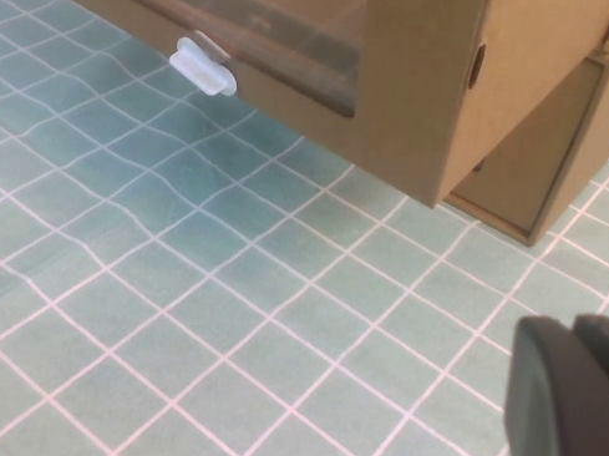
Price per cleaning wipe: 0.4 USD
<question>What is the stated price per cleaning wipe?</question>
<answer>0.4 USD</answer>
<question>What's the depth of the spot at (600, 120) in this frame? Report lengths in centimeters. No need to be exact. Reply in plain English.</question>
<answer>I'd say 46 cm.</answer>
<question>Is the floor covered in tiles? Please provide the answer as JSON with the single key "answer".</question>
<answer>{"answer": "yes"}</answer>
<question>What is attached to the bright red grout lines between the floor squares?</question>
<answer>The lines between the floor squares are pale pinkish white, not bright red.</answer>
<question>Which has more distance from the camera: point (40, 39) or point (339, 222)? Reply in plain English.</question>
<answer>Point (40, 39) lies farther out.</answer>
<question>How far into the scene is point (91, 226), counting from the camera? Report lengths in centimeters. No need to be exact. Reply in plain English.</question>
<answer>Its depth is about 48 cm.</answer>
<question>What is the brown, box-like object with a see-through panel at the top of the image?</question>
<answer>A brown cabinet-like box</answer>
